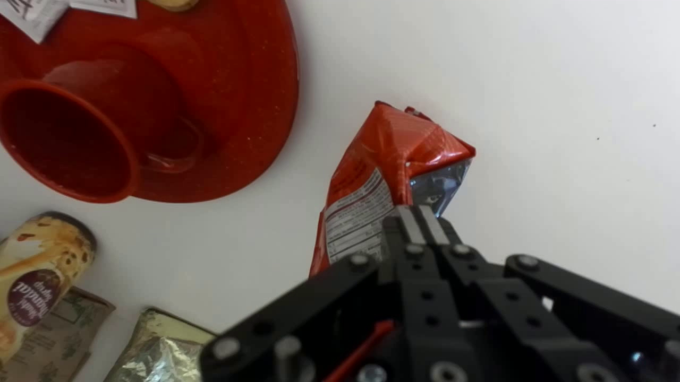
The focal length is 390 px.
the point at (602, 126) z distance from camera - 0.270 meters
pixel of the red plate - (265, 106)
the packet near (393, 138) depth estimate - 0.191 meters
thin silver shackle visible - Nope
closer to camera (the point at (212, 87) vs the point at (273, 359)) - The point at (273, 359)
